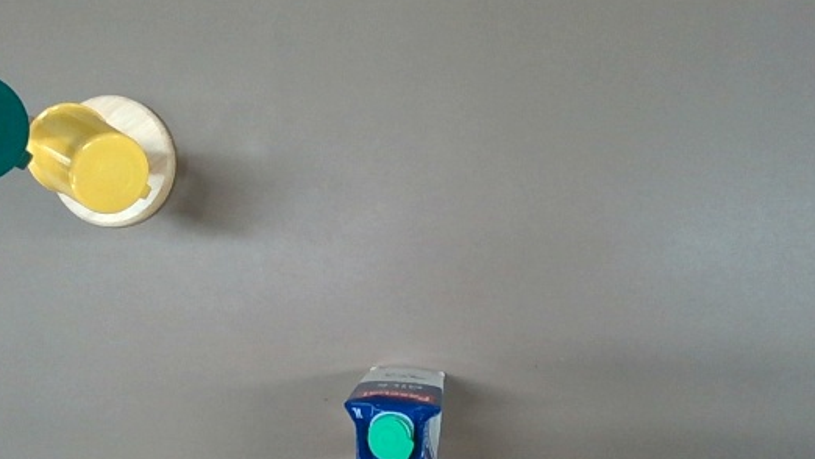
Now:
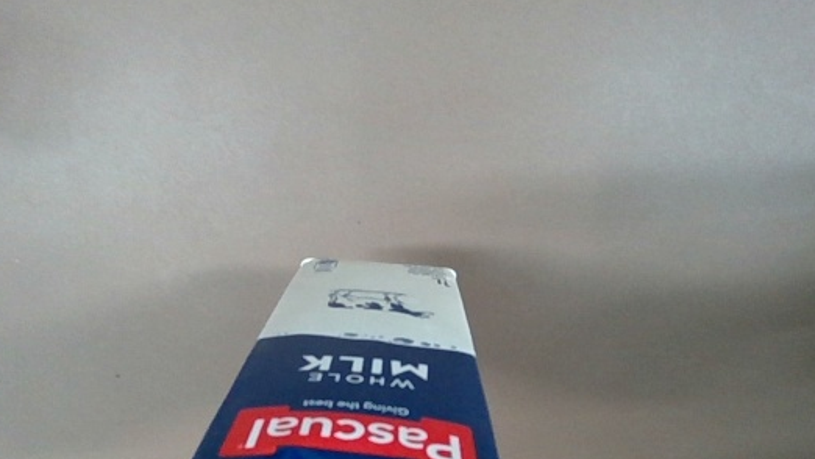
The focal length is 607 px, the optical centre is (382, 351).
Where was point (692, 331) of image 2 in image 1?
[742, 419]
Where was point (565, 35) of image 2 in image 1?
[662, 212]
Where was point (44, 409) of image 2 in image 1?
[270, 419]
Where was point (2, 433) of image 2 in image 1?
[236, 432]
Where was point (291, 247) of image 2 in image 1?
[463, 327]
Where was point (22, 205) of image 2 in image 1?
[291, 279]
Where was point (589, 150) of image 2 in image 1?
[673, 286]
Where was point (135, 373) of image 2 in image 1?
[339, 401]
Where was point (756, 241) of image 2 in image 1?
[791, 359]
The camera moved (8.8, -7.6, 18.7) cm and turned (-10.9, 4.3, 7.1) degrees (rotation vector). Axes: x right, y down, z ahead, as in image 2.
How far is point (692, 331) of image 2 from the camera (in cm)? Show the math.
Same point in image 1: (742, 419)
Lens distortion: small
Corrected for the turn = (742, 419) rotated by (10.9, -4.3, -7.1) degrees = (682, 262)
Disparity in y = 262 - 331 = -69 px
Pixels from centre = 262 - 351 = -89 px
Depth = (focal length * move down - pixels from centre * move ahead) / disparity = (607 * (-7.6) - (-89) * 18.7) / (-69) = (-4613.2 - (-1664.3)) / (-69) = -2948.9 / (-69) = 42.7 cm
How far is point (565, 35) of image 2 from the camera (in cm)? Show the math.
Same point in image 1: (662, 212)
Lens distortion: small
Corrected for the turn = (662, 212) rotated by (10.9, -4.3, -7.1) degrees = (599, 57)
Disparity in x = 599 - 565 = 34 px
Pixels from centre = 599 - 382 = 217 px
Depth = (focal length * move right - pixels from centre * move ahead) / disparity = (607 * 8.8 - 217 * 18.7) / 34 = (5341.6 - 4057.9) / 34 = 1283.7 / 34 = 37.8 cm
